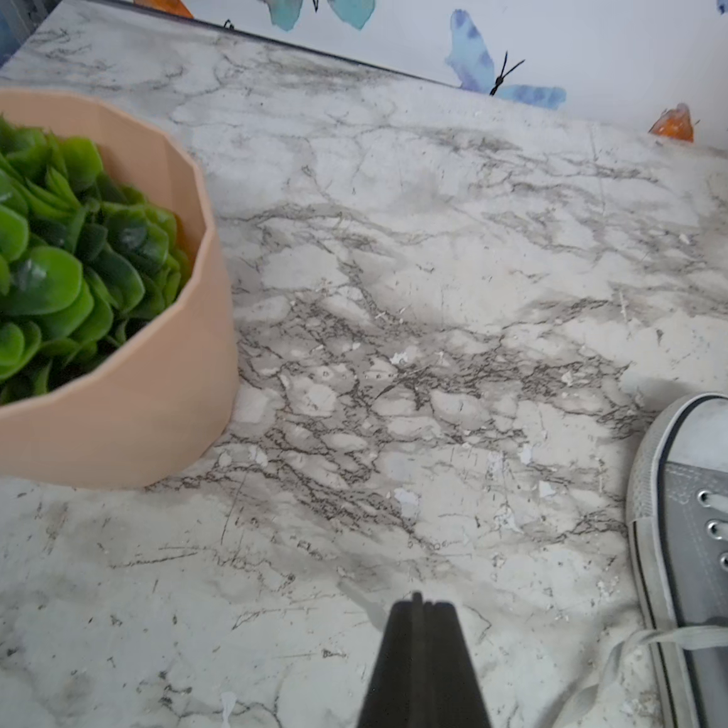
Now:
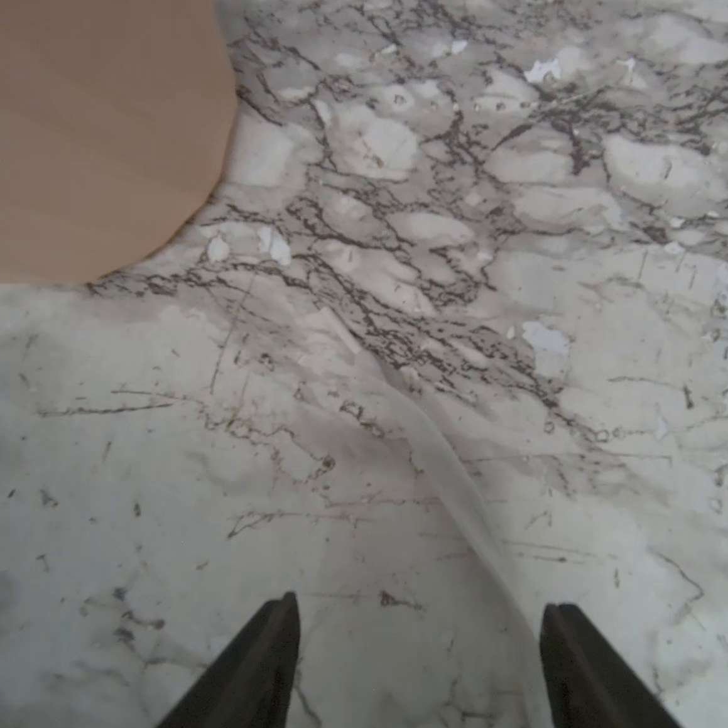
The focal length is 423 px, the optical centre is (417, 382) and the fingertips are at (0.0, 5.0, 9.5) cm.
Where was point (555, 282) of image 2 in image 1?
[410, 466]
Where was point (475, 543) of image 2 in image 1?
[374, 613]
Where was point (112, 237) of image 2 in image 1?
[169, 460]
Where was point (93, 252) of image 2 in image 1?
[156, 469]
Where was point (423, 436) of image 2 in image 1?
[344, 556]
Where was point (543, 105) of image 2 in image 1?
[399, 375]
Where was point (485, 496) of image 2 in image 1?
[378, 586]
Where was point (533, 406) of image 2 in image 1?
[401, 534]
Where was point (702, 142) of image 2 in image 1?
[476, 392]
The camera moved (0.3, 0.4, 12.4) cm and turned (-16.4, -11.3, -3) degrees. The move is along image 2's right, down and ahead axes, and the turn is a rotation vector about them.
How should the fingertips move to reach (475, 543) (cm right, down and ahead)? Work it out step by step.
Same point in image 1: (374, 613)
Lens distortion: small, but non-square pixels can throw off triangulation
Depth: about 11.7 cm
Right of the camera: about 1.6 cm
Down from the camera: about 4.1 cm
Offset = (right, down, depth) - fingertips = (1.6, 4.1, 11.7) - (0.0, 5.0, 9.5) = (1.6, -0.9, 2.2) cm
If I closed now, would that point be between the fingertips? no
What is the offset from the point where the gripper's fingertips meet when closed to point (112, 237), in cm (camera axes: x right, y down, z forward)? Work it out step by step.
Same point in image 1: (169, 460)
Lens distortion: small
With the camera's turn undone = (169, 460) rotated by (16.4, 11.3, 3) degrees = (272, 326)
Parallax in x = 272 - 112 = 160 px
Pixels from centre = 272 - 417 = -145 px
Depth = (focal length * move right - pixels from centre * move ahead) / parallax = (423 * 0.3 - (-145) * 12.4) / 160 = (126.9 - (-1798)) / 160 = 1924.9 / 160 = 12.0 cm
Right of the camera: about -8.7 cm
Down from the camera: about -3.9 cm
Offset = (right, down, depth) - fingertips = (-8.7, -3.9, 12.0) - (0.0, 5.0, 9.5) = (-8.7, -8.9, 2.5) cm
If I closed now, would that point be between the fingertips? no
